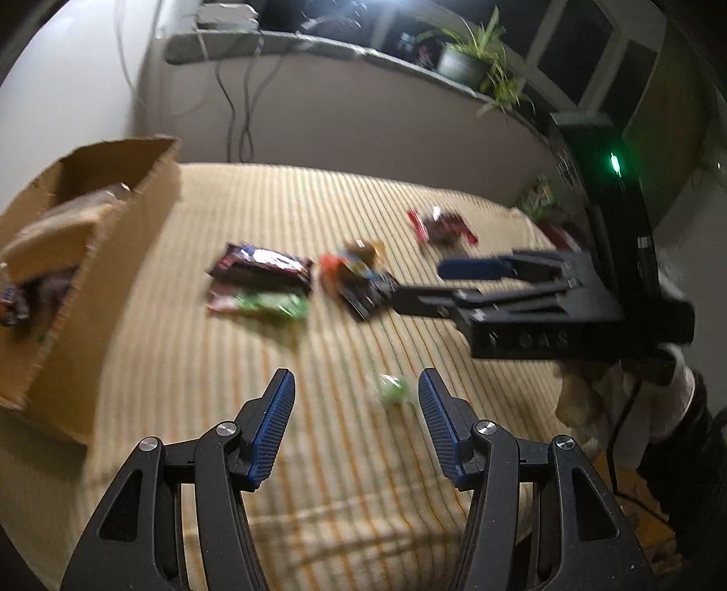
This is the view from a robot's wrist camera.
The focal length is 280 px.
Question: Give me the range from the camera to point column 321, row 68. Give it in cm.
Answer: Estimated at 44.1cm.

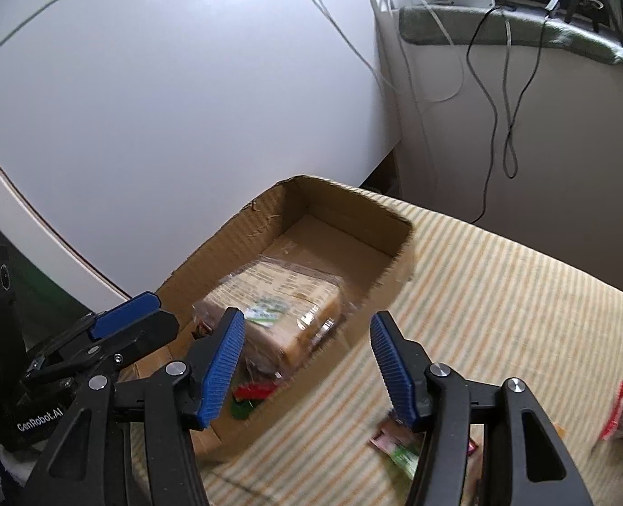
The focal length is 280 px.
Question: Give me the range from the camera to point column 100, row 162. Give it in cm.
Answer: Estimated at 20.9cm.

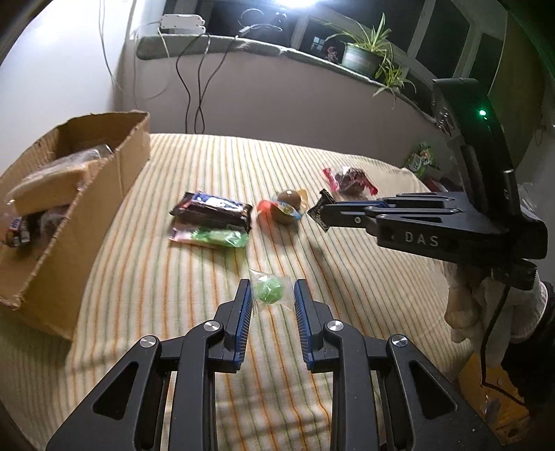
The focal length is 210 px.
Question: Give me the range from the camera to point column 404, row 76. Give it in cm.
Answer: Estimated at 110.4cm.

